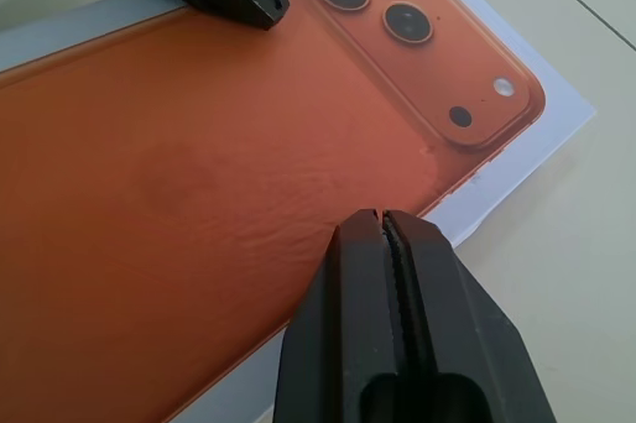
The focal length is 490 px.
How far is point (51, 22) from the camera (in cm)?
11.0
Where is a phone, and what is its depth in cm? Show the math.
Location: (157, 176)
Opposite edges: (58, 53), (278, 328)
Size in the image = sqrt((278 - 58)**2 + (328 - 53)**2) = 352 px
True size ~ 7.5 cm
Distance from the camera = focal length * true size / size in the image = 490 * 7.5 / 352 = 10.4 cm
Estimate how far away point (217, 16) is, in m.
0.12
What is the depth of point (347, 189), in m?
0.11
